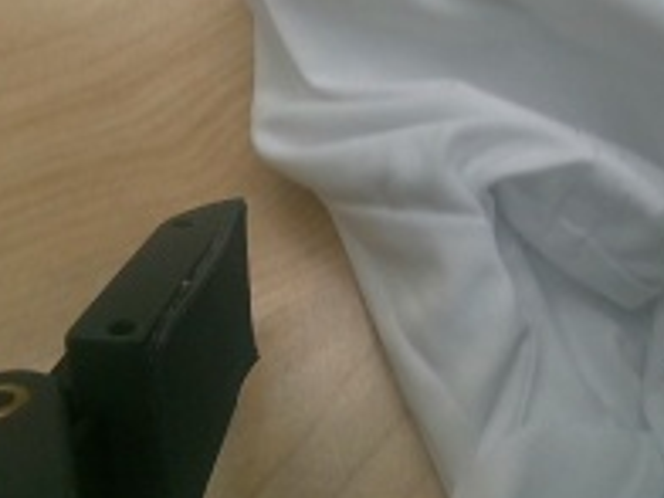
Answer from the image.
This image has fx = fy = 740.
> how far between the surface at column 486, row 330 and the surface at column 326, row 164
Use a full sentence.
As the crow flies, the surface at column 486, row 330 to the surface at column 326, row 164 is 3.1 centimeters.
> Depth estimate for the surface at column 486, row 330, please. Use a full sentence.
From the lens, the surface at column 486, row 330 is about 9.6 centimeters away.
> What's the z-distance of the surface at column 523, row 127 from the camera? Use a full sentence.
The surface at column 523, row 127 lies at roughly 9.6 centimeters from the camera.
> Which sits closer to the camera, the surface at column 269, row 370 or the surface at column 49, row 408, in this frame? Use a full sentence.
Between the surface at column 49, row 408 and the surface at column 269, row 370, the nearer to the camera turns out to be the surface at column 49, row 408.
> I want to know how far the surface at column 22, row 99 is from the camera. Use a full sentence.
In camera coordinates, the surface at column 22, row 99 has a depth of 14.1 centimeters.
> Is the surface at column 299, row 238 nearer the camera than the surface at column 326, row 164, or is it the reverse? Use a full sentence.
The surface at column 299, row 238 and the surface at column 326, row 164 differ in depth, and the closer of them is the surface at column 326, row 164.
> Could you tell me how far apart the surface at column 269, row 370 and the surface at column 49, row 408 really are? Use a full sentence.
The estimated distance from the surface at column 49, row 408 to the surface at column 269, row 370 is 5.7 centimeters.
